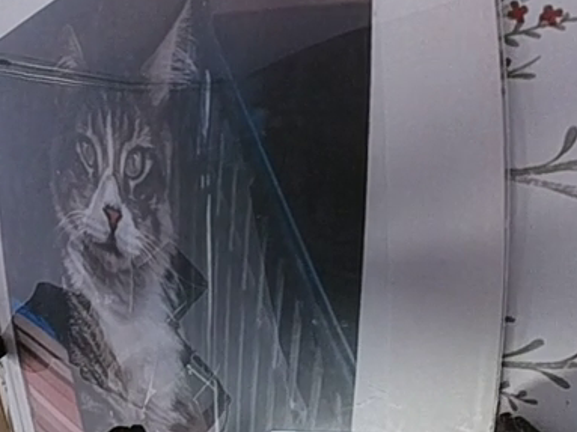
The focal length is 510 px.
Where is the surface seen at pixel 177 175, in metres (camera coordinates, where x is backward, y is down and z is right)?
(-0.151, -0.012, -0.033)

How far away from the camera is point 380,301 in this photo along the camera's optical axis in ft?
0.36

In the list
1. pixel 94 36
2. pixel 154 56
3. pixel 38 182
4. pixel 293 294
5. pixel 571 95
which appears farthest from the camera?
pixel 38 182

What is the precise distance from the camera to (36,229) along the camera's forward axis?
0.23m

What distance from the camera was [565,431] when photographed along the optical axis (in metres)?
0.09

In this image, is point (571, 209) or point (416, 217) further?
point (416, 217)

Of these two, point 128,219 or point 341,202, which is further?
point 128,219

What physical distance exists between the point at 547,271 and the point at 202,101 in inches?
3.90

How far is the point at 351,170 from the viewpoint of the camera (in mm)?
110

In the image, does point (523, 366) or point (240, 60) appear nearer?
point (523, 366)

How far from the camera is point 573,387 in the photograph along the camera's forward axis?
0.08 meters

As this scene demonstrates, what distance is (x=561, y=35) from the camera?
7.8 centimetres

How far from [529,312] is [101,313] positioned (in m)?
0.16

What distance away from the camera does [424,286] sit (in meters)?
0.10

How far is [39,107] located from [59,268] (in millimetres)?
75

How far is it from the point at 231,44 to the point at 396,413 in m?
0.10

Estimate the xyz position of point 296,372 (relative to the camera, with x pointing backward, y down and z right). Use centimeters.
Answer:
(-12.8, 4.0, 0.2)

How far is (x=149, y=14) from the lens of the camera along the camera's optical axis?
0.500 feet

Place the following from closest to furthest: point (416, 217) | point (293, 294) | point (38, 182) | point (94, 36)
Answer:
point (416, 217) → point (293, 294) → point (94, 36) → point (38, 182)

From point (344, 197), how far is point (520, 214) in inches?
1.55

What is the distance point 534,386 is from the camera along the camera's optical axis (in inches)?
3.50

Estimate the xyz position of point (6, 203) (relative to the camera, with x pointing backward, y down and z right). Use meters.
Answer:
(-0.263, -0.005, -0.160)

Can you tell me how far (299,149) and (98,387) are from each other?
153 mm
